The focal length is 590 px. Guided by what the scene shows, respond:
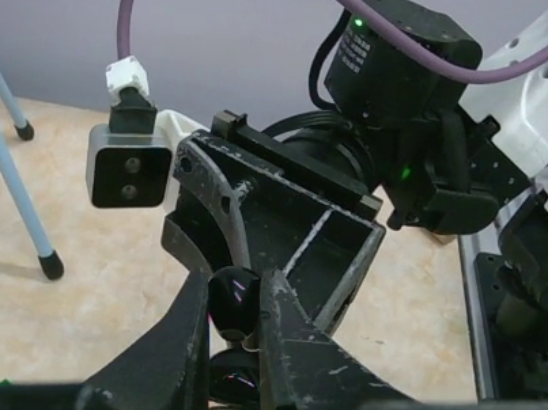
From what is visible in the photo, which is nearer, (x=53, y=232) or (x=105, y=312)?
(x=105, y=312)

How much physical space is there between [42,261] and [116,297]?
0.077 m

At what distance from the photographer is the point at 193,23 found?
72.9 cm

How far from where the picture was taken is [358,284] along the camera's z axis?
10.04 inches

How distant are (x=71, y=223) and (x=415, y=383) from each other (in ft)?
1.237

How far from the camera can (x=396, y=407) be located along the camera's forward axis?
37mm

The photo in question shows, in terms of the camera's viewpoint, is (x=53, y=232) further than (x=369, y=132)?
Yes

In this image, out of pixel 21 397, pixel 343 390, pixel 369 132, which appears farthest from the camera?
pixel 369 132

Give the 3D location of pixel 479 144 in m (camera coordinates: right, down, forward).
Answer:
(0.118, -0.035, 0.346)

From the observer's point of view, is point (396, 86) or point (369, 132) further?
point (369, 132)

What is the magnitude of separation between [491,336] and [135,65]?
41.6cm

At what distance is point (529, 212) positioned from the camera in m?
0.487

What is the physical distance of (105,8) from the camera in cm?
72.9

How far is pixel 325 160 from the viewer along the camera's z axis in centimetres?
30.0

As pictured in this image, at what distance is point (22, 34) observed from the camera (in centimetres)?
76.8

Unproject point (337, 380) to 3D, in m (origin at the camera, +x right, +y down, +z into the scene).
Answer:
(0.009, 0.024, 0.081)

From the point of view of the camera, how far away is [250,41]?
73.4 centimetres

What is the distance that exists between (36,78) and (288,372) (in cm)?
82.4

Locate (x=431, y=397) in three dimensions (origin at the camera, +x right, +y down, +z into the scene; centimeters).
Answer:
(13.4, 16.5, 51.1)

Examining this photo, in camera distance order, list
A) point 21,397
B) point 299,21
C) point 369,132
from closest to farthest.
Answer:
point 21,397
point 369,132
point 299,21

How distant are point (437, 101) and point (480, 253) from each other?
363 millimetres

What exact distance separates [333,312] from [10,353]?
0.364 m

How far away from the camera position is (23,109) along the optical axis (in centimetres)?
76.0
